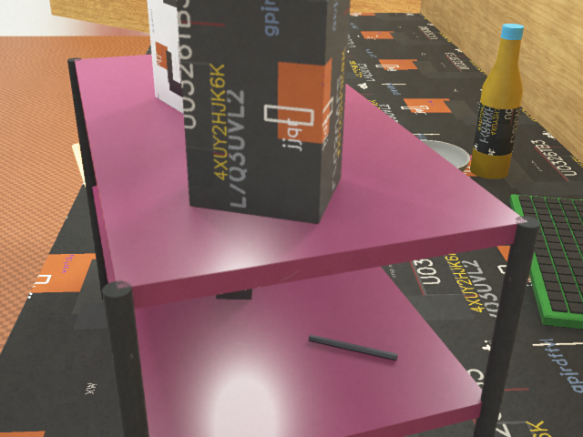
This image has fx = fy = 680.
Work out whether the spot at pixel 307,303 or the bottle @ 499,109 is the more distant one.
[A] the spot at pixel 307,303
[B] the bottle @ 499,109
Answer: B
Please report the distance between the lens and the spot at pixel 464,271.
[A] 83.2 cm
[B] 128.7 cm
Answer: A
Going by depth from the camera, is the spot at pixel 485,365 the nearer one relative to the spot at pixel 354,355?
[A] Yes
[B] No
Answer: B
